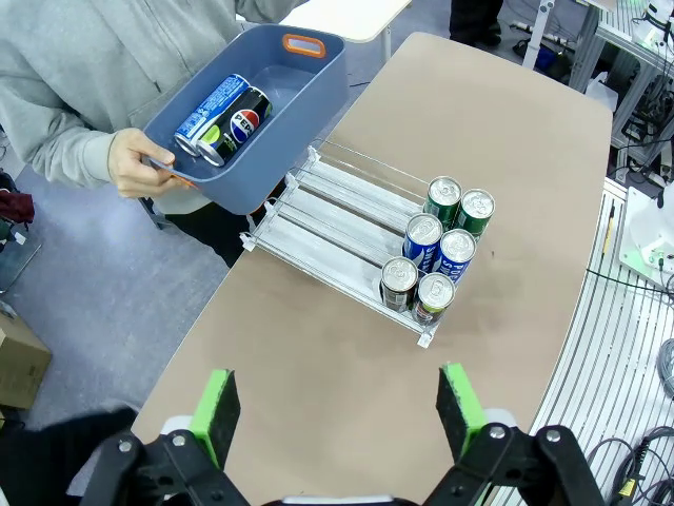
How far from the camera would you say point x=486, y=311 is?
Around 24.0 inches.

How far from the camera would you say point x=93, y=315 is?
Around 64.4 inches.

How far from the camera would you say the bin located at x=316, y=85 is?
Around 18.8 inches.

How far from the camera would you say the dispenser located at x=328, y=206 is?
Around 28.1 inches.

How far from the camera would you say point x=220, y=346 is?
Around 24.9 inches.

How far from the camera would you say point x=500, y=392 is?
Around 21.8 inches.

